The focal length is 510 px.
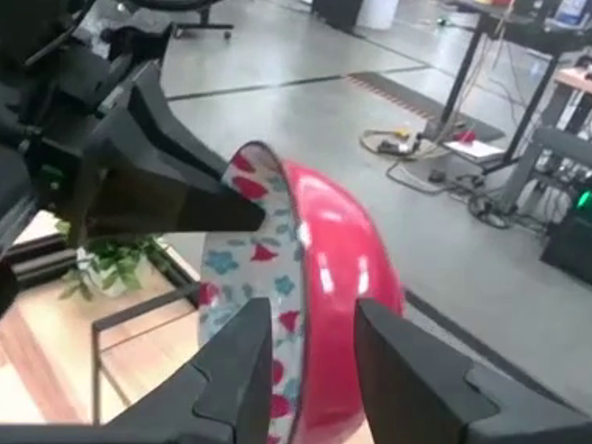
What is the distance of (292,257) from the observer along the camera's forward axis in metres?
0.220

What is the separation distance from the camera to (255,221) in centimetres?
21.4

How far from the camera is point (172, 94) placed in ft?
11.990

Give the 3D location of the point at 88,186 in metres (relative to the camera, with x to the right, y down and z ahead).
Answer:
(-0.076, -0.013, 0.180)

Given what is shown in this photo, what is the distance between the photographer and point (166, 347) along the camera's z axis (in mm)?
586

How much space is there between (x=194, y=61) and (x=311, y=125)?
1377mm

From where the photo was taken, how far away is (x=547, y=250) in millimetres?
2789

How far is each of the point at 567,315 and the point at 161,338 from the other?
2341 millimetres

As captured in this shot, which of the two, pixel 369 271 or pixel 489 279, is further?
pixel 489 279

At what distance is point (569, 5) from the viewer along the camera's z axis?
2.907 meters

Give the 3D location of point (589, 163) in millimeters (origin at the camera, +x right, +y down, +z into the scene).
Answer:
(1517, -303, 2715)

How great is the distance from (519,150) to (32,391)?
3470 mm

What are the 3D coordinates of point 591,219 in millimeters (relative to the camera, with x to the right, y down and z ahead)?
(1468, -11, 2612)

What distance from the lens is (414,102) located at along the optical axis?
4.508 metres

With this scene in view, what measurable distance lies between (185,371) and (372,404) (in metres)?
0.039

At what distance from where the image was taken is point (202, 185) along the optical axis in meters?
0.201

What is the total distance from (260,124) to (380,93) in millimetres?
1587

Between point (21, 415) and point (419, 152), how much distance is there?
3.357 m

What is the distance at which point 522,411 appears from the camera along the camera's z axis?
0.062 metres

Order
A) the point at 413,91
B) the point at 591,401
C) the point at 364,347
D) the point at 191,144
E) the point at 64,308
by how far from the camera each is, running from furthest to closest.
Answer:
the point at 413,91 → the point at 591,401 → the point at 64,308 → the point at 191,144 → the point at 364,347

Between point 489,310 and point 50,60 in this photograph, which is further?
point 489,310

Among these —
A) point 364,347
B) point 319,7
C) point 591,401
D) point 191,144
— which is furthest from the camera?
point 319,7

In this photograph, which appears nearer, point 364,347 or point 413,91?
point 364,347
